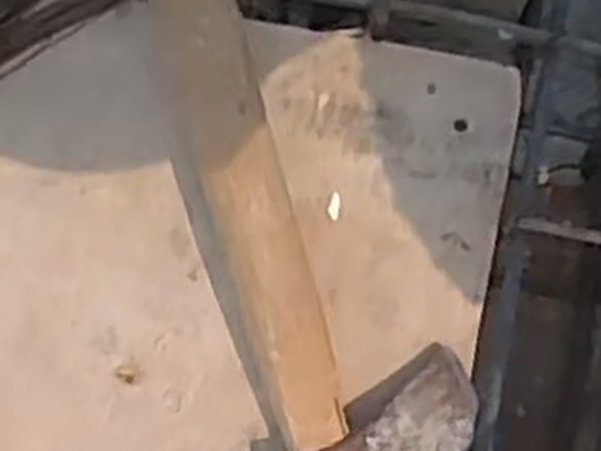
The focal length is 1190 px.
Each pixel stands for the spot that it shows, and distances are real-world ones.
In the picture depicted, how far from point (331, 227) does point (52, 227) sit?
0.428 ft

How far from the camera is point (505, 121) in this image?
0.57 m

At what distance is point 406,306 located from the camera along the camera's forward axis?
1.782 feet

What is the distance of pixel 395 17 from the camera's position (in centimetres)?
56.9

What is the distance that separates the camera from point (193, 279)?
1.800 feet

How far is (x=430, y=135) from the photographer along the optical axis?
0.57 meters

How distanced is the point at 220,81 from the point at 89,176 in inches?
3.52

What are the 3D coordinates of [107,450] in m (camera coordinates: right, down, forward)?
(-0.087, 0.101, 0.524)

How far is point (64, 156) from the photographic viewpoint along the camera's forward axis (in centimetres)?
56.1

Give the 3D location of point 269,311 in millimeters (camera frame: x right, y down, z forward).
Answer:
(-13, 36, 500)

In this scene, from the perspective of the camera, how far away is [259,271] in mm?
502

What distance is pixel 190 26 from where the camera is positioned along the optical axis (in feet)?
1.68

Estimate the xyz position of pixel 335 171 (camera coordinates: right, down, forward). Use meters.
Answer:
(0.016, -0.024, 0.560)

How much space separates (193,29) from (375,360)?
165mm

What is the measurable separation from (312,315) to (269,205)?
5.0 cm

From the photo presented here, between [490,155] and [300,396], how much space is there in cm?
14.8

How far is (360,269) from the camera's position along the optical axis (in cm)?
54.7
